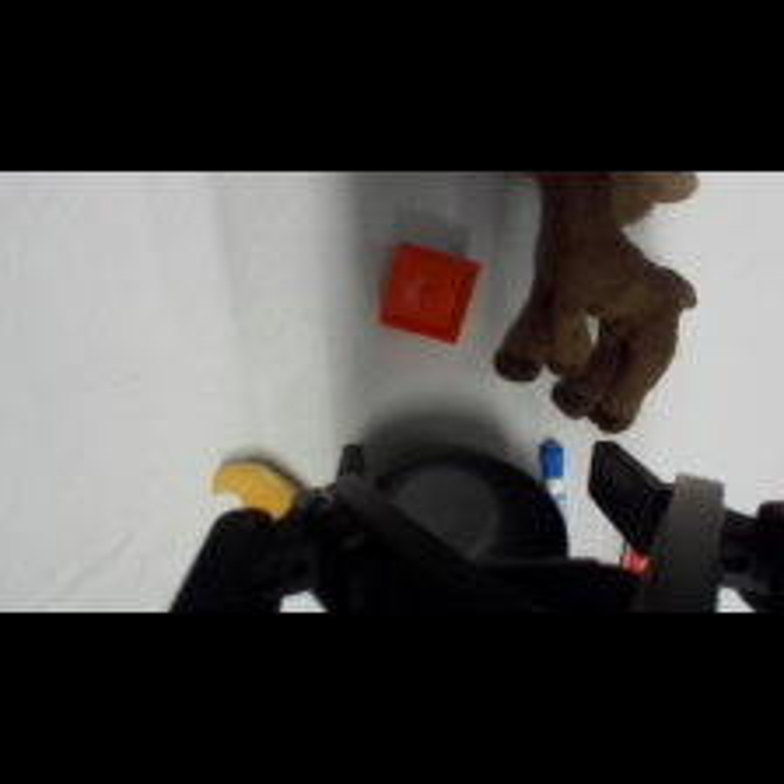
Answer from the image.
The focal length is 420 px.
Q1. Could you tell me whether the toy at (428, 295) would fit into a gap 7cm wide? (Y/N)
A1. Y

